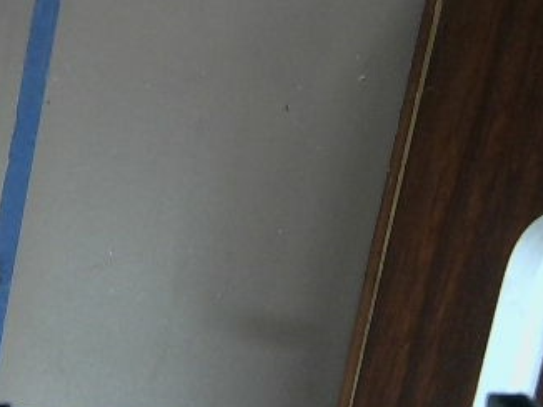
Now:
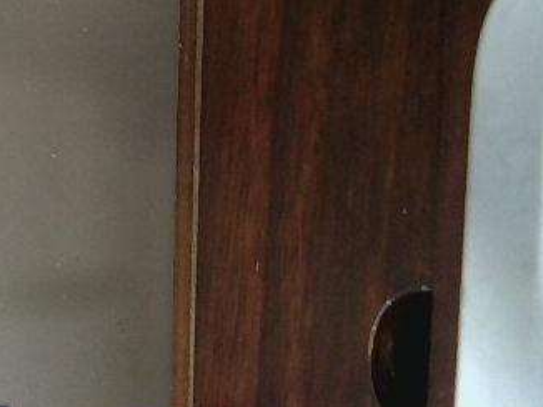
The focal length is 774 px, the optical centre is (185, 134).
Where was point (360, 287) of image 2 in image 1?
[467, 380]
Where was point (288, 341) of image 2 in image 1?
[416, 406]
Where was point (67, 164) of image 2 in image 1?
[288, 239]
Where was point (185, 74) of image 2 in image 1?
[388, 192]
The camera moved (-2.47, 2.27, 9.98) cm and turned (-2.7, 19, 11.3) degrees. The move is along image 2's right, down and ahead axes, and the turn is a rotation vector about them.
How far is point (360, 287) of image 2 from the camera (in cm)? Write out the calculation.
Match in image 1: (467, 380)
Lens distortion: small
With the camera's turn undone = (467, 380) rotated by (2.7, -19, -11.3) degrees = (234, 294)
Shift in x = 234 − 360 = -126 px
Pixels from centre = 234 − 185 = 49 px
Depth = (focal length × move right − pixels from centre × move ahead) / shift = (774 × (-2.47) − 49 × 9.98) / (-126) = (-1911.78 − 489.02) / (-126) = -2400.8 / (-126) = 19.1 cm
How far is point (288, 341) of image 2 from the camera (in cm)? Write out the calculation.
Match in image 1: (416, 406)
Lens distortion: small
With the camera's turn undone = (416, 406) rotated by (2.7, -19, -11.3) degrees = (195, 330)
Shift in x = 195 − 288 = -93 px
Pixels from centre = 195 − 185 = 10 px
Depth = (focal length × move right − pixels from centre × move ahead) / shift = (774 × (-2.47) − 10 × 9.98) / (-93) = (-1911.78 − 99.8) / (-93) = -2011.58 / (-93) = 21.6 cm
